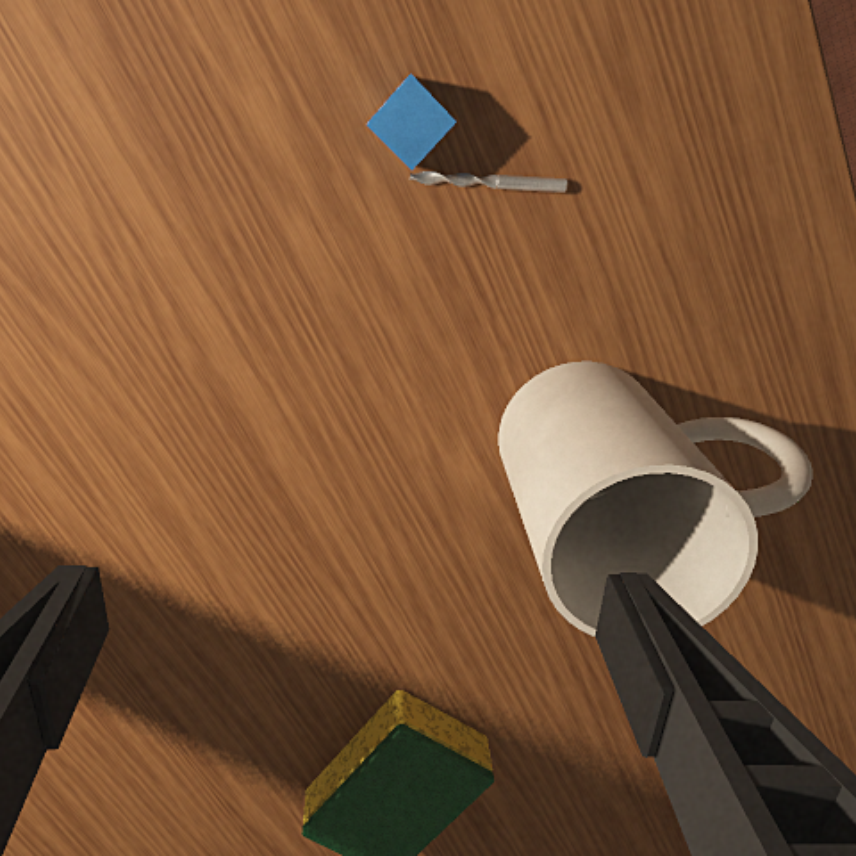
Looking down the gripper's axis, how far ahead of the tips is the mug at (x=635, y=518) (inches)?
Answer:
The remaining forward travel before the fingers are even with the mug at (x=635, y=518) is 7.6 inches.
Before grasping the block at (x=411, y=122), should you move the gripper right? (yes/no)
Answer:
yes
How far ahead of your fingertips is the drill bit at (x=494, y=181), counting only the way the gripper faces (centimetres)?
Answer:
Along the gripper's pointing direction, the drill bit at (x=494, y=181) lies ahead of the fingertips by 23.2 centimetres.
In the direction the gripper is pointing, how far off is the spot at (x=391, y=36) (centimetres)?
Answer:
The fingertips would come level with the spot at (x=391, y=36) after a forward move of 24.0 centimetres.
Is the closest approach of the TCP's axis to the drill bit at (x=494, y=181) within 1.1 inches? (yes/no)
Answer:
no
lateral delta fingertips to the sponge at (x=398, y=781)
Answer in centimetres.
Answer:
The side offset from the fingertips to the sponge at (x=398, y=781) works out to 2.2 centimetres to the right.
